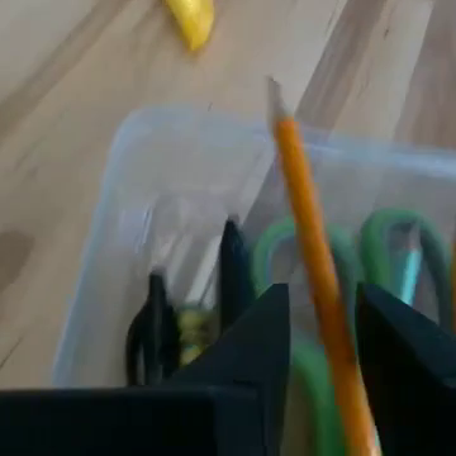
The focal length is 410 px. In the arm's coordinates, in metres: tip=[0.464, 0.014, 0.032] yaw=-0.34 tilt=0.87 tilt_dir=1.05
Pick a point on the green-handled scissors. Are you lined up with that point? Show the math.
Green-handled scissors: at (373, 270)
Spot straight below the gripper: (296, 328)
Gap right in the image ≈ 0.027 m
Gap up in the image ≈ 0.020 m
Image right, in the arm's axes = (cos(yaw), sin(yaw)) = (cos(-0.34), sin(-0.34)) = (0.943, -0.333)
Image up, in the arm's axes = (-sin(yaw), cos(yaw)) = (0.333, 0.943)
Move = gap right × image right + gap up × image up = 0.027 × (0.943, -0.333) + 0.020 × (0.333, 0.943) = (0.032, 0.010) m
Target = tip + move = (0.464, 0.014) + (0.032, 0.010) = (0.496, 0.024) m
Length of the move = √(0.032² + 0.010²) = 0.034 m
Lined up (within 0.02 m)? 0.034 ≥ 0.02, so no
